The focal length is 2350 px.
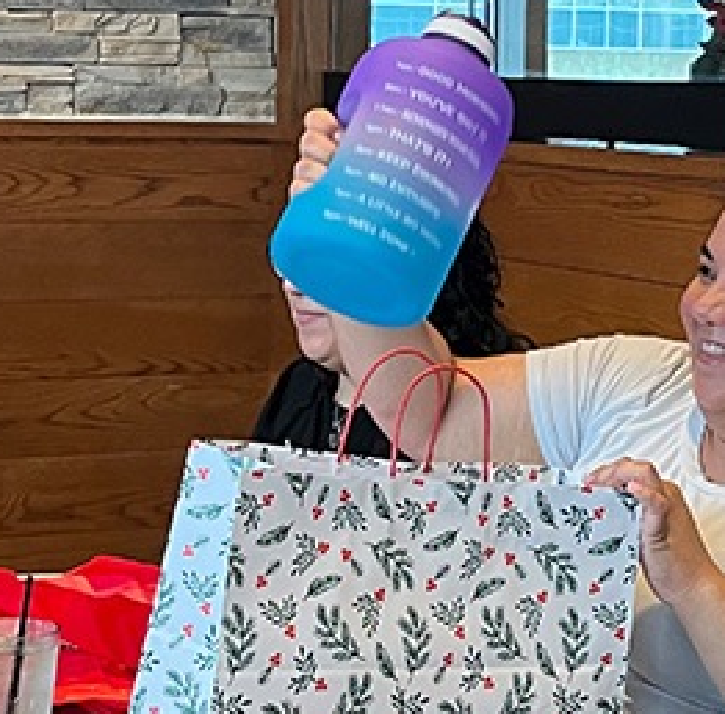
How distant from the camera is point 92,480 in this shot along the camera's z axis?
4538 millimetres

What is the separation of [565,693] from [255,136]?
9.36ft

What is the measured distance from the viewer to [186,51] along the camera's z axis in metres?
4.51

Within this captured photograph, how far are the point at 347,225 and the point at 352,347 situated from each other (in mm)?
407

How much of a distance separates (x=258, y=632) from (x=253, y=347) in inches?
116

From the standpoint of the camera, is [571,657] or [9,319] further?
[9,319]

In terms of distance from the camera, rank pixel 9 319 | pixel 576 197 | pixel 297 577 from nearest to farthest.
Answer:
pixel 297 577 < pixel 576 197 < pixel 9 319

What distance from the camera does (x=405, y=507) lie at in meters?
1.76

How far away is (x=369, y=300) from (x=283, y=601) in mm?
319

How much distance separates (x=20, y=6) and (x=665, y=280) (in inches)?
57.8

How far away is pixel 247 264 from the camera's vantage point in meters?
4.62

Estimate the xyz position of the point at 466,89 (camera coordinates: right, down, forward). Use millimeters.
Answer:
(83, -215, 1890)

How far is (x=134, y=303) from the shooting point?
455cm

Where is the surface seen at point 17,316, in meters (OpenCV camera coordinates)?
(-0.64, -0.08, 4.45)

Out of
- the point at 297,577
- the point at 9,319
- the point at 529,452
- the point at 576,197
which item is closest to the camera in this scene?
the point at 297,577

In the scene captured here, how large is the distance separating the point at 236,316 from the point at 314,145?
8.64ft

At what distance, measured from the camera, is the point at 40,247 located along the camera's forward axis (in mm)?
4451

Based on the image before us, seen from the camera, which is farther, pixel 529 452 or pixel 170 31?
pixel 170 31

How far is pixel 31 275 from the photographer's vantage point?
4452 millimetres

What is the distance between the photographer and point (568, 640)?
1817 millimetres

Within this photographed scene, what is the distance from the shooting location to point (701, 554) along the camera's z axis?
1.96m

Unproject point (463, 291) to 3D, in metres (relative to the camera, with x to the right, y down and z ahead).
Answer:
(0.13, -0.08, 2.98)

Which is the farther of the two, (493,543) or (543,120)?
(543,120)
